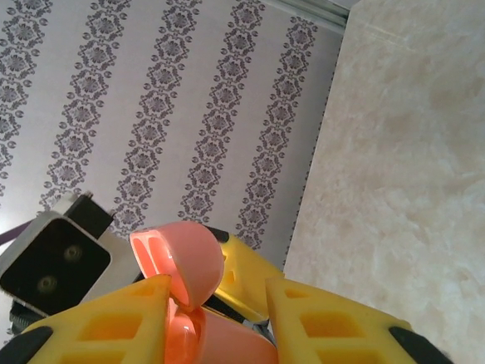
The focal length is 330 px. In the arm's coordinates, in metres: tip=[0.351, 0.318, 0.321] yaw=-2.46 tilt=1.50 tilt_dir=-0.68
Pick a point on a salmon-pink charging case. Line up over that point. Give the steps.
Salmon-pink charging case: pixel (182, 249)
Going straight down, the gripper lands at: (222, 291)
Offset right in the picture: about 0.008 m, ignoring height (the point only appears left of the landing spot because of the viewpoint)
Offset up in the picture: about 0.005 m
Picture right, in the arm's axes = (cos(yaw), sin(yaw)) = (cos(-2.46), sin(-2.46)) = (-0.777, -0.630)
Picture up, in the arm's axes = (-sin(yaw), cos(yaw)) = (0.630, -0.777)
Move = offset right * picture right + offset up * picture up = 0.008 * (-0.777, -0.630) + 0.005 * (0.630, -0.777) = (-0.003, -0.009) m
New position = tip + move = (0.351, 0.318) + (-0.003, -0.009) = (0.348, 0.309) m
Length of the move = sqrt((-0.003)^2 + (-0.009)^2) = 0.009 m
Lined up to begin with (within 0.02 m)? 0.009 < 0.02, so yes
